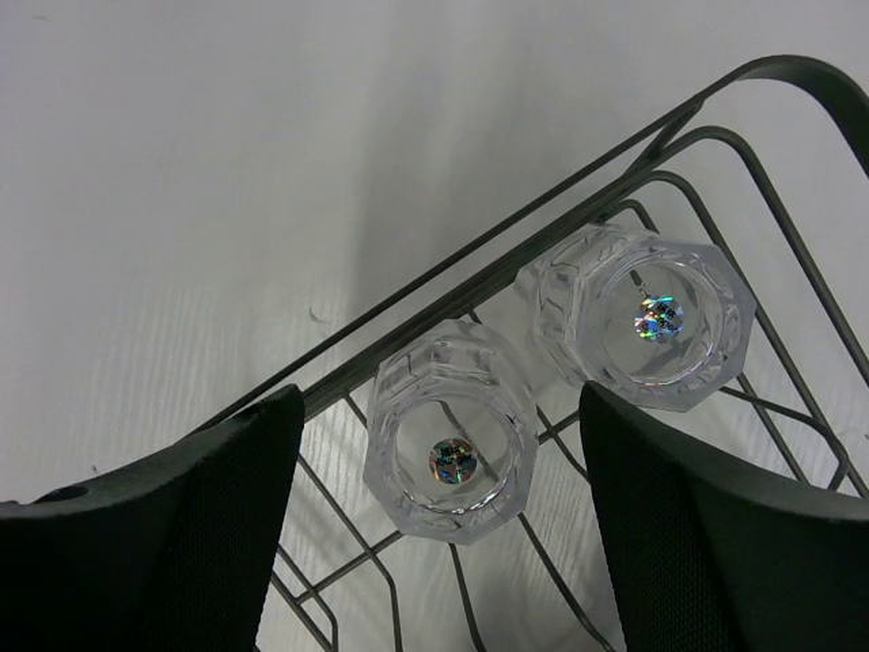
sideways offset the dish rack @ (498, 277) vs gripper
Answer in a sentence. The left-right offset of the dish rack with respect to the end effector is 1.0 in right.
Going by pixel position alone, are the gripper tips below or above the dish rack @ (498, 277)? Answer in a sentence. In the photo, the gripper tips are below the dish rack @ (498, 277).
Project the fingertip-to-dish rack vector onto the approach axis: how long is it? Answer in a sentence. Counting only the direction the gripper points, the dish rack is ahead of the jaw tips by 2.9 in.
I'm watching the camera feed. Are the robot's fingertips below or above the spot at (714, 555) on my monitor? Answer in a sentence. The robot's fingertips appear above the spot at (714, 555) in the frame.
